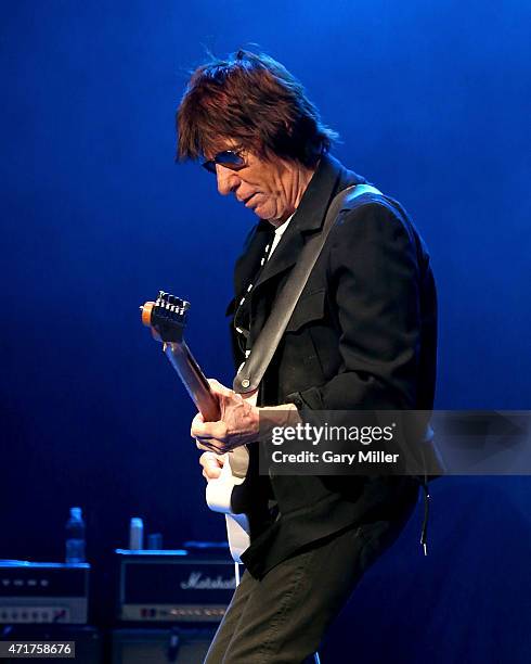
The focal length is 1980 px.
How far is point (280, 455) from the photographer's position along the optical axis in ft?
12.3

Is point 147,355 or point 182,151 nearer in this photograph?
point 182,151

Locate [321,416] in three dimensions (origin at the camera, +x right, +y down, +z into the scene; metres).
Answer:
(0.10, 0.15, 3.57)

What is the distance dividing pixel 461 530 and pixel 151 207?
2117 millimetres

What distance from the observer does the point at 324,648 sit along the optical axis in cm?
898

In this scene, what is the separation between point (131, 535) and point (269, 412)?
5034 mm

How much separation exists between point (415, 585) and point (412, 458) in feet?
17.1

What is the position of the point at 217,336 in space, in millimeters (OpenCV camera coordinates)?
(-228, 23, 9375)

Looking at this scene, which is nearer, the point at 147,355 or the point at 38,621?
the point at 38,621

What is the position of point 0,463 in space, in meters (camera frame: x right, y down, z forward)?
(-1.26, 0.62, 9.40)

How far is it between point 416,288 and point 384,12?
564cm

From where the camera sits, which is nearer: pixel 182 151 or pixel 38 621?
pixel 182 151

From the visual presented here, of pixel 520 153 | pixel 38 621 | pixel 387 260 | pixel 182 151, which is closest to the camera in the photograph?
pixel 387 260

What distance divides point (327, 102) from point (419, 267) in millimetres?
5345

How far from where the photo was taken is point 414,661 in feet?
29.1

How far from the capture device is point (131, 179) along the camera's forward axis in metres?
9.43

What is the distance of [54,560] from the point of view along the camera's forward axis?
369 inches

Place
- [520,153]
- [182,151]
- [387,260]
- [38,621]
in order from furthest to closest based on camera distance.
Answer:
[520,153] → [38,621] → [182,151] → [387,260]

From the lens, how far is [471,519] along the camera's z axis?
8906 mm

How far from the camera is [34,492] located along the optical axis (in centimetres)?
937

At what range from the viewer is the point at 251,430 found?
143 inches

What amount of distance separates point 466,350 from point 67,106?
2229 millimetres

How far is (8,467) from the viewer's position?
9406 mm
